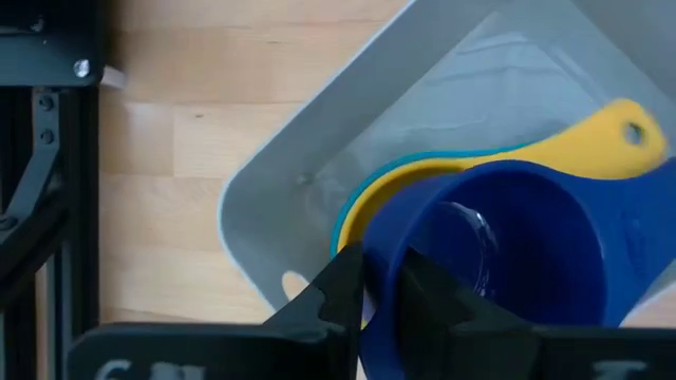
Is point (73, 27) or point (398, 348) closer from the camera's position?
point (398, 348)

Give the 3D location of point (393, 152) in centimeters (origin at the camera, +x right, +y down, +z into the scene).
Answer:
(3.2, -2.5, 21.3)

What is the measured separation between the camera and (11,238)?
0.20 metres

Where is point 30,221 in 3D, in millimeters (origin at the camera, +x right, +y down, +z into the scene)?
(-189, 17, 206)

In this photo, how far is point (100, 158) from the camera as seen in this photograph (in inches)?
9.69

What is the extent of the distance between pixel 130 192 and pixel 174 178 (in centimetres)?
3.7

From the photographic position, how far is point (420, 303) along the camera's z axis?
0.232ft

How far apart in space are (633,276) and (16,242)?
0.997 ft

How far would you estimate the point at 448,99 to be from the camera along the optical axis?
0.20 meters

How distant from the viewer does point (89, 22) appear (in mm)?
208

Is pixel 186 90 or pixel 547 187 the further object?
pixel 186 90

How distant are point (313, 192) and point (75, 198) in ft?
0.54

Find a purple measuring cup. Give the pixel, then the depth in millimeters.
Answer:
(507, 265), 147 millimeters

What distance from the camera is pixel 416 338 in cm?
7.5

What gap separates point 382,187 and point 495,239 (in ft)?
0.18

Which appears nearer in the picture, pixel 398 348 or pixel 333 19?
pixel 398 348

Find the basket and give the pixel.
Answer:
[276,179]

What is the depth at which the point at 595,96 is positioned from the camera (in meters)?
0.19

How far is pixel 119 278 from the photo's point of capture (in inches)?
10.05
